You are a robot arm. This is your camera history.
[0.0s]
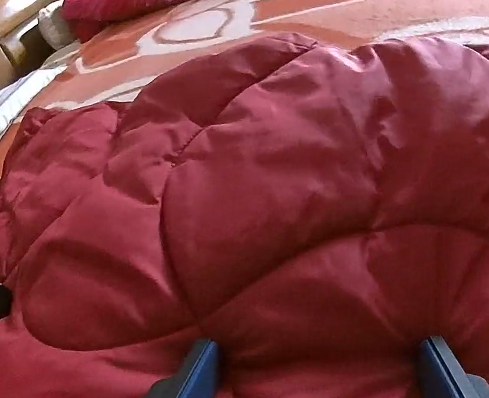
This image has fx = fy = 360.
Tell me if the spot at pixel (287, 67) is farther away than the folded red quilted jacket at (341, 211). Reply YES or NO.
YES

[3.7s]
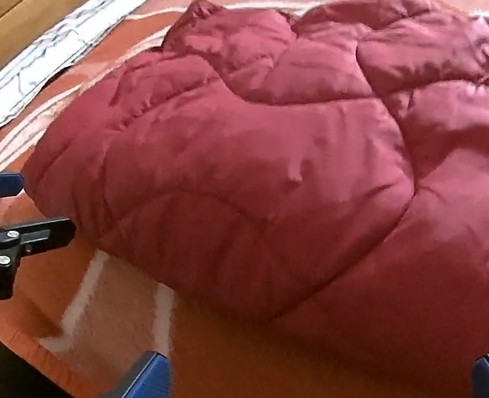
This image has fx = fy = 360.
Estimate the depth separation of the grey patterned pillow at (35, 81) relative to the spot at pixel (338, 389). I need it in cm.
53.5

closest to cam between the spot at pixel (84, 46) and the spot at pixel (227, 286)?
spot at pixel (227, 286)

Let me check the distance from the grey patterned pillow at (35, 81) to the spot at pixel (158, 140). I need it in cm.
71.8

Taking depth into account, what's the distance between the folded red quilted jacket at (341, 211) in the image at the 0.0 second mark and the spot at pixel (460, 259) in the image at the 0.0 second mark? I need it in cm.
4.4

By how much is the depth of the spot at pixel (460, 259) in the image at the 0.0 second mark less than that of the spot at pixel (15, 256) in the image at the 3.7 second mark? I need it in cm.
5.0

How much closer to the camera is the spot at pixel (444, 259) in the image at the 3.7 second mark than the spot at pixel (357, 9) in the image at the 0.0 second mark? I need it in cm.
38.0

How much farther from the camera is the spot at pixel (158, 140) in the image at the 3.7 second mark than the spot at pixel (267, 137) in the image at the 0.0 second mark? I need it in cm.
9.0

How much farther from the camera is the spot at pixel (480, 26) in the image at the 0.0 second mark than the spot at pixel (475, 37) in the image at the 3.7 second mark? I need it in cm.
16.9

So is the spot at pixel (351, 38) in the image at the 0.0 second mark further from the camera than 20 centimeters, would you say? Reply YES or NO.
YES

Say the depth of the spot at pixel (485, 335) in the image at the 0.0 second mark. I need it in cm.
8.8

